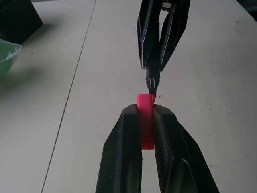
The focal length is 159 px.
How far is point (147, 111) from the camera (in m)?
0.092
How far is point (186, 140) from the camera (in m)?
0.066
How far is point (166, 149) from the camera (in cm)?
6.3
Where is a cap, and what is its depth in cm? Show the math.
Location: (145, 120)
Edge pixels: (145, 149), (145, 94)
Apparent span = 149 − 94 = 55 px
Real span ≈ 3.2 cm
Distance = focal length × real span ÷ apparent span = 159 × 3.2 ÷ 55 = 9.3 cm
